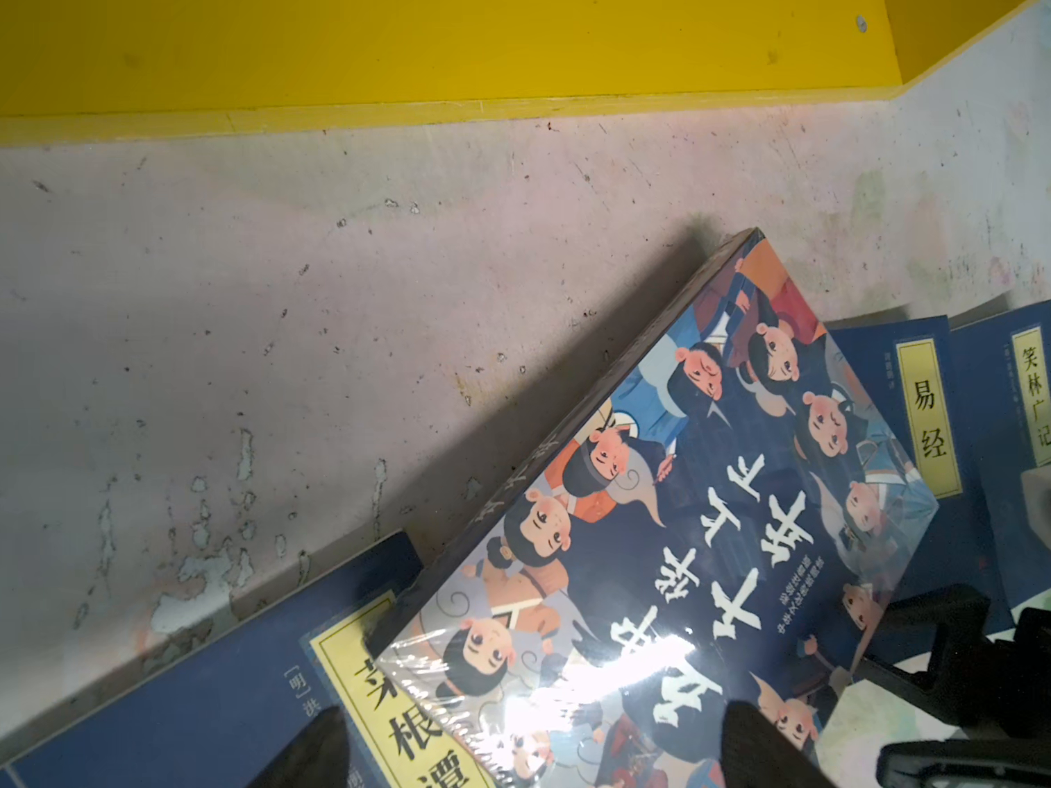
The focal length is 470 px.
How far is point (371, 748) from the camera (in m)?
0.163
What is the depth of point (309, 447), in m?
0.170
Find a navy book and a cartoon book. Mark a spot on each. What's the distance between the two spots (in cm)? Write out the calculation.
Navy book: at (900, 356), depth ≈ 28.1 cm
Cartoon book: at (655, 582), depth ≈ 17.4 cm
Difference in the image plane ≈ 20.2 cm
Depth difference = 28.1 - 17.4 = 10.7 cm
Total distance = sqrt(difference in the image plane^2 + depth difference^2) = sqrt(20.2^2 + 10.7^2) = 22.9 cm
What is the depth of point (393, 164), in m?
0.186
